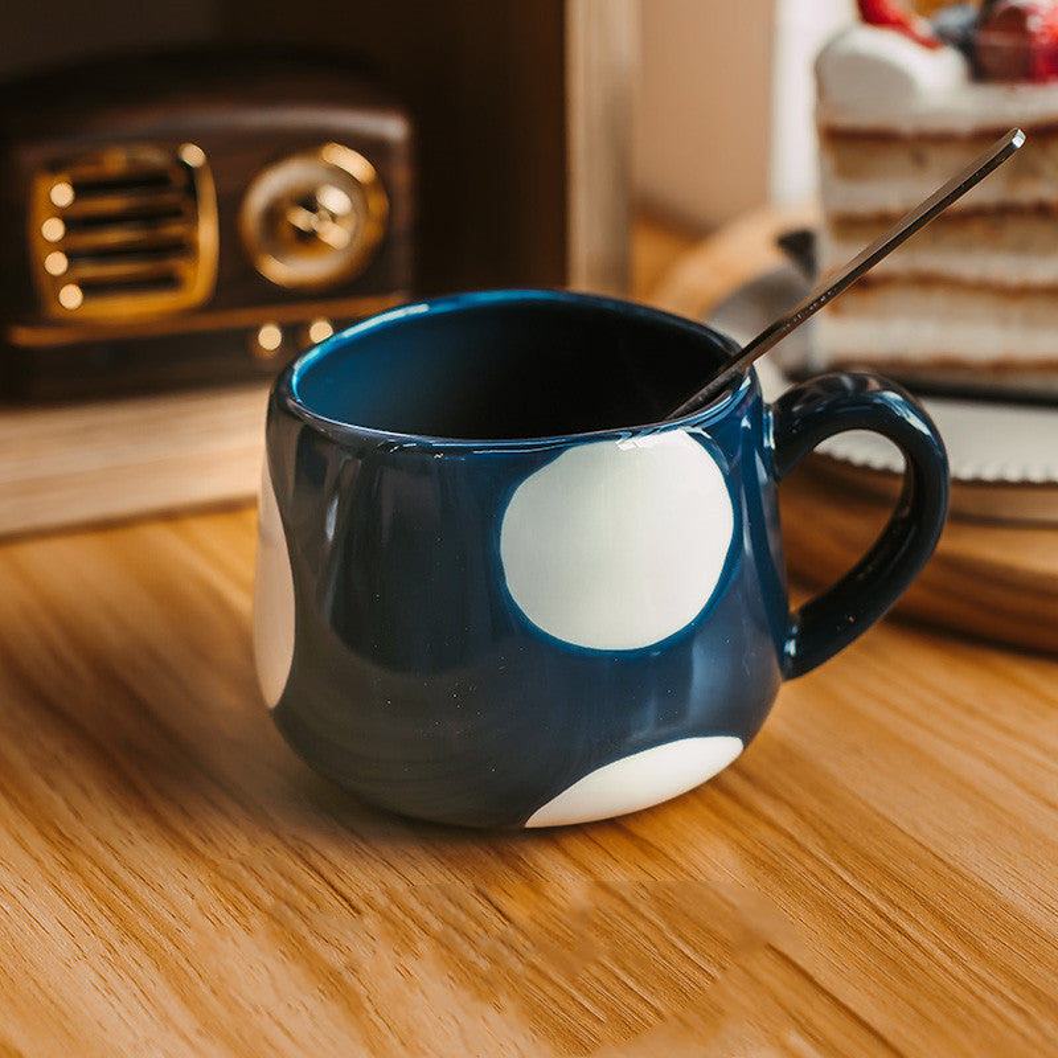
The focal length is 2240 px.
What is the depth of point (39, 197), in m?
0.515
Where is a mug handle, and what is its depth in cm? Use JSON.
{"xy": [901, 529], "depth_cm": 42.0}
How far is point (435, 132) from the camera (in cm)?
64.1
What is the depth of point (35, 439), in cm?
52.9
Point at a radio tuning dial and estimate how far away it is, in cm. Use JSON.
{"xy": [314, 217], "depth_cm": 54.6}
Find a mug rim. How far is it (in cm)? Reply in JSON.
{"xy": [515, 443], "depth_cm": 37.6}
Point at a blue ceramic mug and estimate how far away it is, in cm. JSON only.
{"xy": [550, 556], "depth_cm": 37.8}
